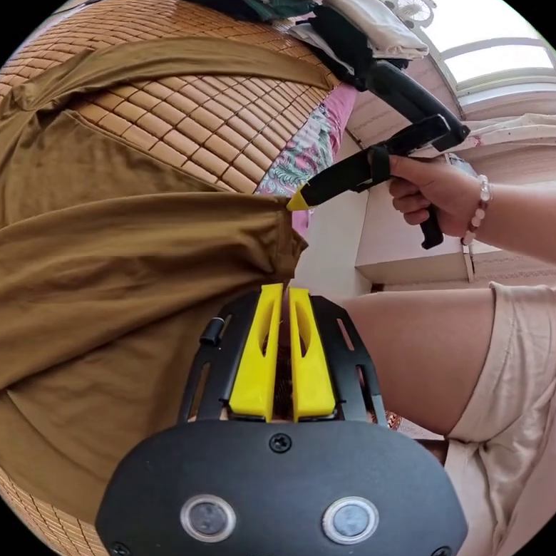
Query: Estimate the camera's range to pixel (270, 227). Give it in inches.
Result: In this image, the depth of pixel (270, 227) is roughly 8.8 inches.
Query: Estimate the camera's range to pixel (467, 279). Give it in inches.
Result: In this image, the depth of pixel (467, 279) is roughly 34.2 inches.
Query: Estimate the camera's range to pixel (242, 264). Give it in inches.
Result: In this image, the depth of pixel (242, 264) is roughly 8.3 inches.
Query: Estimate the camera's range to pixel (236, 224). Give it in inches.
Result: In this image, the depth of pixel (236, 224) is roughly 8.0 inches.
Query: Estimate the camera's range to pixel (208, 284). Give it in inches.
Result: In this image, the depth of pixel (208, 284) is roughly 7.2 inches.
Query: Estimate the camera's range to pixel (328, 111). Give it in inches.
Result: In this image, the depth of pixel (328, 111) is roughly 13.8 inches.
